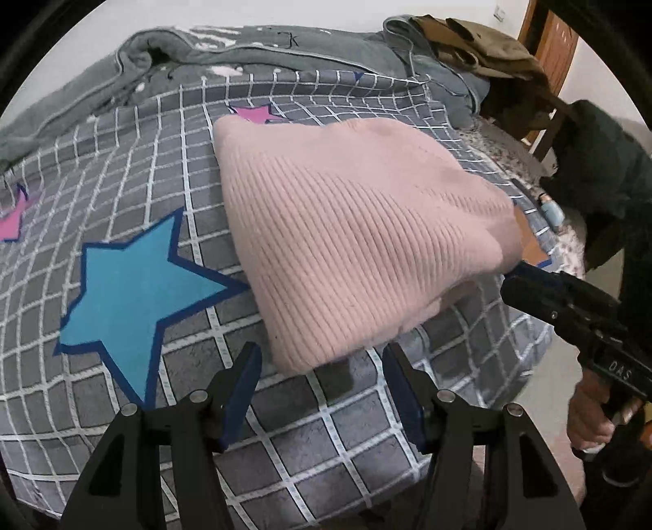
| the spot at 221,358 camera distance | 13.4 cm |
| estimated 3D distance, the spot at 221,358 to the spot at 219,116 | 37.1 cm |
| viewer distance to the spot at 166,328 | 13.5 cm |
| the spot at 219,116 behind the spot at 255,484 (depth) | 19.3 cm |
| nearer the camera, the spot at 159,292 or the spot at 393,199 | the spot at 393,199 |
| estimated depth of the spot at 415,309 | 12.6 cm |
